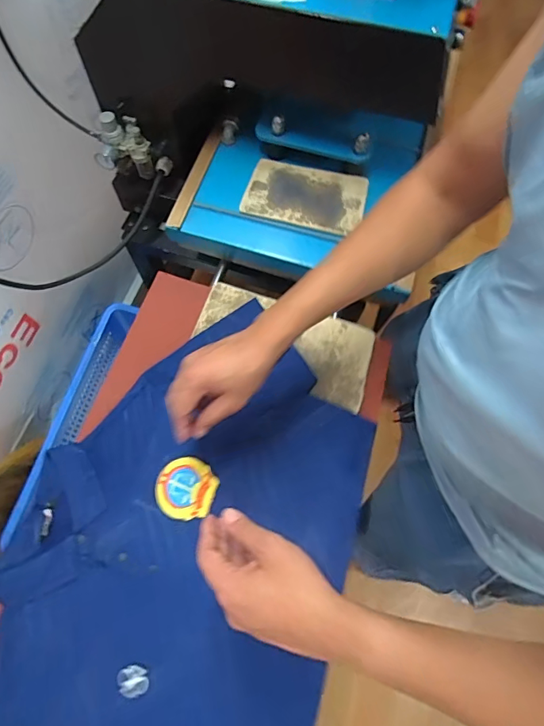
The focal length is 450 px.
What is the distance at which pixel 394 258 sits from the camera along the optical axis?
0.47 meters

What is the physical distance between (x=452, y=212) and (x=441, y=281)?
0.550ft

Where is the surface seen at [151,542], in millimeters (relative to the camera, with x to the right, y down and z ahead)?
(-158, 221, 625)

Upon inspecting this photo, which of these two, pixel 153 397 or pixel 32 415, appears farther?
pixel 32 415

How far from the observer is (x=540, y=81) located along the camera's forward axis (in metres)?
0.27

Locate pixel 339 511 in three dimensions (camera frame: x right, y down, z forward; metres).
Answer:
(0.085, 0.184, 0.645)

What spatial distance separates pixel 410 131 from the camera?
0.70m

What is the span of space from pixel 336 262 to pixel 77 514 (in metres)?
0.47

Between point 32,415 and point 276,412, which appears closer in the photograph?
point 276,412

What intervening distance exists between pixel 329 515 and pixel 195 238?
459mm

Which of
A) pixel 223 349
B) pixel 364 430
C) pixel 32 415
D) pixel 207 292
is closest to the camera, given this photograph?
pixel 223 349

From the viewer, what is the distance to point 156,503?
63.6 centimetres

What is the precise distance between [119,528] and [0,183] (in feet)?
1.99

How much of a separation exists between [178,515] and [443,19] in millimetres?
707

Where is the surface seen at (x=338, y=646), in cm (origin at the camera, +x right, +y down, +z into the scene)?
(4.7, 20.1, 38.2)

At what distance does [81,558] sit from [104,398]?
0.737 ft

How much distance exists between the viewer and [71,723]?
1.896 ft

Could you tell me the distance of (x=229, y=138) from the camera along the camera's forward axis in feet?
2.42

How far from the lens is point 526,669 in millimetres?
368

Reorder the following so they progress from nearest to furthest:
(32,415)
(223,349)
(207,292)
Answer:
(223,349) → (207,292) → (32,415)

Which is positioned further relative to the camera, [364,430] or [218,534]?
[364,430]

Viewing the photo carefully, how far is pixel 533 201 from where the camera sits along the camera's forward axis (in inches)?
11.12

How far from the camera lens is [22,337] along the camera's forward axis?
37.93 inches
